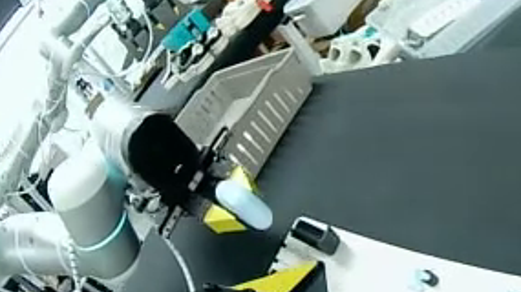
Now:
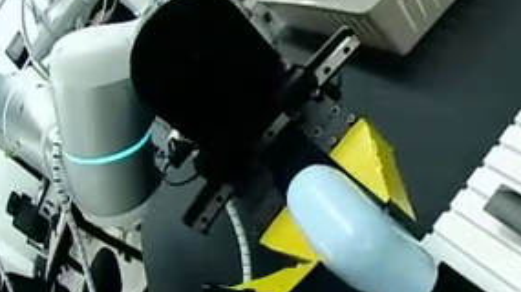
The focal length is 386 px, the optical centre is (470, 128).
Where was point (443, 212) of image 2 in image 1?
out of view
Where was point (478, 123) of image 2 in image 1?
[278, 233]
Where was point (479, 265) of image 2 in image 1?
out of view
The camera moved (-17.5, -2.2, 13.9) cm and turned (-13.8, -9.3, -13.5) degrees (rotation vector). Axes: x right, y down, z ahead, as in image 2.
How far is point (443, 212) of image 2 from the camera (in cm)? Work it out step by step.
In image 1: out of view, so can't triangulate
Depth by eye ~ 27.7 cm
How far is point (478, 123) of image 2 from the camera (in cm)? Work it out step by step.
In image 1: (278, 233)
Lens distortion: too large to triangulate
Depth by eye ~ 31.3 cm
